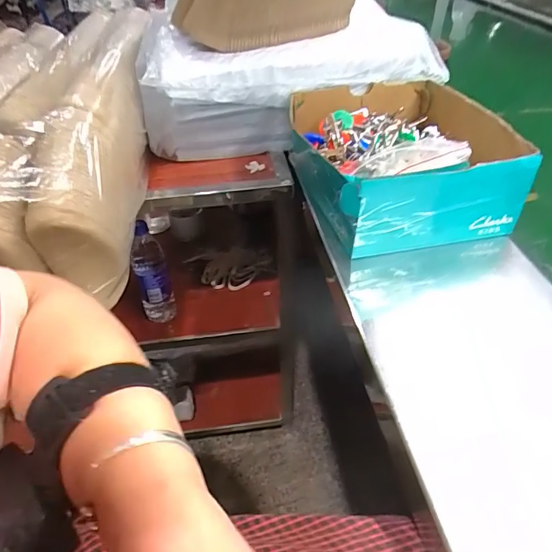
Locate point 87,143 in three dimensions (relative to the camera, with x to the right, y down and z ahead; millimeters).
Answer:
(-221, -155, 519)

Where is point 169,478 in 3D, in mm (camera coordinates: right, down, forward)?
(-43, 81, 173)

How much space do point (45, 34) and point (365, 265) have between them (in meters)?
0.846

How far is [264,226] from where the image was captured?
985mm

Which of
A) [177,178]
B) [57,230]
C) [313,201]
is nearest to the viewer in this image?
[57,230]

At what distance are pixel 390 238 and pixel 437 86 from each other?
32.7 cm

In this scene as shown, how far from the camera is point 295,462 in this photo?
1.118 meters

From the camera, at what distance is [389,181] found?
1.590ft

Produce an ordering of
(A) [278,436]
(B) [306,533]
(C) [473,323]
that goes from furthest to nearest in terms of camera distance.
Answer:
(A) [278,436] → (C) [473,323] → (B) [306,533]

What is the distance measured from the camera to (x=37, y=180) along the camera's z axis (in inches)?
17.58

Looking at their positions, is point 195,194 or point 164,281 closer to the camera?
point 195,194

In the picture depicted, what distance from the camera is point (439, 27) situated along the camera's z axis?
6.484ft

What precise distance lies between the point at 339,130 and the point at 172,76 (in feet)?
0.854

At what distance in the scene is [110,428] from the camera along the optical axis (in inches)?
8.05

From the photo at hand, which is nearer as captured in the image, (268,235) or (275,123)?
(275,123)

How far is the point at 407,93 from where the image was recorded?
2.380 ft

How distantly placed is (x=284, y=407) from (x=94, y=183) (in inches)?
33.72

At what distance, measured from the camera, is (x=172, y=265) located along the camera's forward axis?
3.481 ft

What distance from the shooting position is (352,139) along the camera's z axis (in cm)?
64.3

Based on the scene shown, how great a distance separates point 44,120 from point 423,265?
0.495 metres

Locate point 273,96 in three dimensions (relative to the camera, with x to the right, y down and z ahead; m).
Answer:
(-0.004, -0.276, 0.691)

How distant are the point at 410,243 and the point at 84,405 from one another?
0.444 m

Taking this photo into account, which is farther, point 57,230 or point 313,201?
point 313,201
